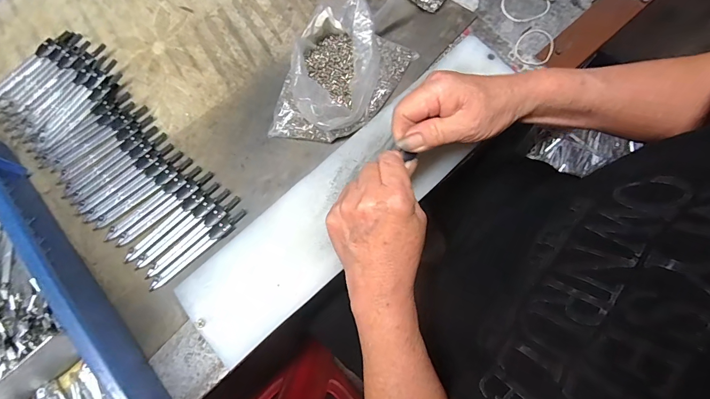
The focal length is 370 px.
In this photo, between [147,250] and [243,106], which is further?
[243,106]

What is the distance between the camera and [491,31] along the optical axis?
407mm

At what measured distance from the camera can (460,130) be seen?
0.285 meters

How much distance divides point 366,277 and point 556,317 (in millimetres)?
125

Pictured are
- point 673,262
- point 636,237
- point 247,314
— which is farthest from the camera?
point 247,314

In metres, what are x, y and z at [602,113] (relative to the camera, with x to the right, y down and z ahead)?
(0.203, -0.071, 0.309)

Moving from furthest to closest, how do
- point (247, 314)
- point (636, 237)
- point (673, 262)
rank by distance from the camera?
point (247, 314), point (636, 237), point (673, 262)

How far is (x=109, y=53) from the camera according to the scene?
40.2 cm

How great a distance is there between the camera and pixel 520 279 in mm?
268

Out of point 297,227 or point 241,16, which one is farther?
point 241,16

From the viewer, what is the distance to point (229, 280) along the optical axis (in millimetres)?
352

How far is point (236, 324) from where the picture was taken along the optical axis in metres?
0.341

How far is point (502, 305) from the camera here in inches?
10.44

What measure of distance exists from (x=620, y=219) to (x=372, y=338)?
0.181 m

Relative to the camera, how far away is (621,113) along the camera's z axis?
1.006 feet

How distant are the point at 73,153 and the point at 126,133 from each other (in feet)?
0.193

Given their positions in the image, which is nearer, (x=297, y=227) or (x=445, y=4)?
(x=297, y=227)

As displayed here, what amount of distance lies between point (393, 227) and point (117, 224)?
11.24 inches

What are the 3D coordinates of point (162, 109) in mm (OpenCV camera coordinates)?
(-209, -98, 394)

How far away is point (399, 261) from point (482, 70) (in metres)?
0.241

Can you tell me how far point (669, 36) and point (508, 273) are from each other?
45.99 inches

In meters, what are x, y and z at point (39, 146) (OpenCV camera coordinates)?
(-0.330, -0.055, 0.376)

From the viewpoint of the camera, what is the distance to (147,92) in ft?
1.307
